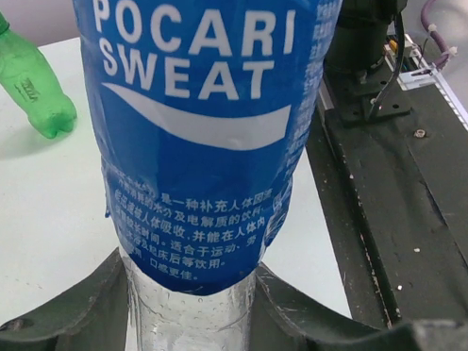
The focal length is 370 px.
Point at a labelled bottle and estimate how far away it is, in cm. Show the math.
Position in the image: (22, 69)
Opposite edges: (3, 87), (43, 57)
Size in the image = √((43 - 3)² + (87 - 57)²) = 50 px
Physical size ≈ 5.9 cm
Depth = focal length · physical size / size in the image = 370 · 5.9 / 50 = 43.7 cm
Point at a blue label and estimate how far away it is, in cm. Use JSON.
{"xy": [204, 71], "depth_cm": 6.2}
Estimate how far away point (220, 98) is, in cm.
6.5
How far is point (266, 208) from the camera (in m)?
0.085
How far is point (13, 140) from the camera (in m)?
0.521
